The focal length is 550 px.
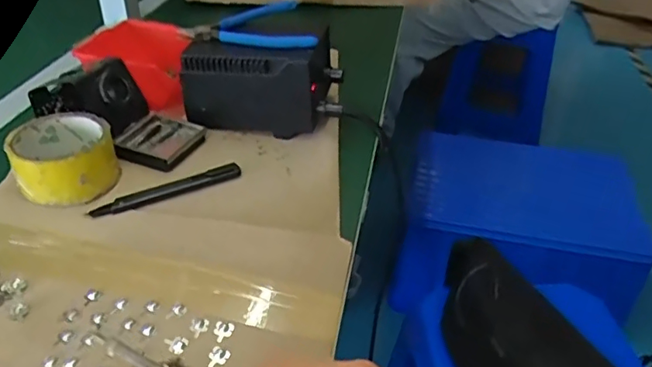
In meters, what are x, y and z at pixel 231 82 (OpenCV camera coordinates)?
(-0.097, -0.104, 0.563)

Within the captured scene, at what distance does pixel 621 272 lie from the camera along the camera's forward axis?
1208 millimetres

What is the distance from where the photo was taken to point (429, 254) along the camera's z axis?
1270 mm

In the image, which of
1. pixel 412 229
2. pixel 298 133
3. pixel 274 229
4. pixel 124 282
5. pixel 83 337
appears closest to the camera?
pixel 83 337

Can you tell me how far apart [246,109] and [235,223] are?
15.8 cm

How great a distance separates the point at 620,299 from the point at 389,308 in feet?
1.732

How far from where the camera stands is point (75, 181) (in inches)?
18.62

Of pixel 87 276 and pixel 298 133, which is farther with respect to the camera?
pixel 298 133

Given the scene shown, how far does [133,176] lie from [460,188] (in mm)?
1422

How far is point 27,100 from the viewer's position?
54.7cm

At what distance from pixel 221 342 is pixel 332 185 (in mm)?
197

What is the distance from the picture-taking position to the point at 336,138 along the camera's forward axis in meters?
0.583

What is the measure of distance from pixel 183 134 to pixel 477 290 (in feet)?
1.340

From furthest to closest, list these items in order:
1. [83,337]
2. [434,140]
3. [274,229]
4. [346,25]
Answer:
1. [434,140]
2. [346,25]
3. [274,229]
4. [83,337]

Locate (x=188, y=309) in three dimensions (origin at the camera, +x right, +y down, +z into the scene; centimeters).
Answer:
(-9.8, 9.0, 39.0)

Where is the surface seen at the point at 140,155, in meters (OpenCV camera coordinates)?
(-0.181, -0.027, 0.533)

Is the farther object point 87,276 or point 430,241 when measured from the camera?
point 430,241

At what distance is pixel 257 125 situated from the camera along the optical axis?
1.929 feet

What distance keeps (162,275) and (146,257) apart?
0.085 ft

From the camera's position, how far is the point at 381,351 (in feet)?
4.513

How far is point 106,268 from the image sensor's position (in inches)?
16.42

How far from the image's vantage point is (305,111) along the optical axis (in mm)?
564

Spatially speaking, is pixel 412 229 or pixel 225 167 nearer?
pixel 225 167
